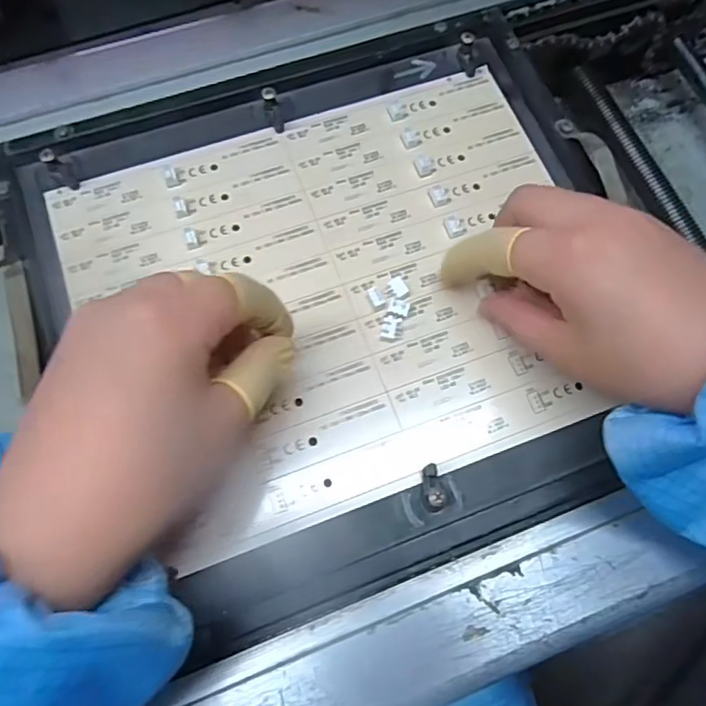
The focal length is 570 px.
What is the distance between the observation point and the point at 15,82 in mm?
318

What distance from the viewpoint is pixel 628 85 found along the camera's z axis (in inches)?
18.40

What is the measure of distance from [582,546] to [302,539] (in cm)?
12.1

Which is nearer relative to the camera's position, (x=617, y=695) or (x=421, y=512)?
(x=421, y=512)

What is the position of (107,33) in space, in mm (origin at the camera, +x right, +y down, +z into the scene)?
(-144, -187, 336)

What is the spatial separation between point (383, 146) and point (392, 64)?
5.5 cm

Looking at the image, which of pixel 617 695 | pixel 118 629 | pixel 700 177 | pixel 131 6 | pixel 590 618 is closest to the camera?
pixel 118 629

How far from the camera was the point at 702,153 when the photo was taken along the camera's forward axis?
17.58 inches

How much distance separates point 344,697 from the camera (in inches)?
8.85

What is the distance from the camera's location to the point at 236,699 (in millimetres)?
224

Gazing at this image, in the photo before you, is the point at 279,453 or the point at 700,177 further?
the point at 700,177

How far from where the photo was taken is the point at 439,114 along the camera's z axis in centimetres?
32.7

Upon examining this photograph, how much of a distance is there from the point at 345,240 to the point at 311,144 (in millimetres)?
63

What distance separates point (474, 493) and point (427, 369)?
62 millimetres

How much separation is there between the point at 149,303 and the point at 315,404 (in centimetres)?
11.4

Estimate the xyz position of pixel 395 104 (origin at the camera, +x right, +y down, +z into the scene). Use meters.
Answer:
(0.024, -0.141, 0.325)

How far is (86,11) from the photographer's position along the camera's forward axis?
335 millimetres

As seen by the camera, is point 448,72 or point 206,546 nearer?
point 206,546

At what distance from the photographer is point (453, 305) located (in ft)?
0.952

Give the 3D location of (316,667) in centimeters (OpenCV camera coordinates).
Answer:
(-1.5, 12.5, 22.9)

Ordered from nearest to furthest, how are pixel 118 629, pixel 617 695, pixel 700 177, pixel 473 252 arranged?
1. pixel 118 629
2. pixel 473 252
3. pixel 700 177
4. pixel 617 695

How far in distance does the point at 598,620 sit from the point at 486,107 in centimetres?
27.0

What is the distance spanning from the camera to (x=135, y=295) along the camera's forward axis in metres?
0.179
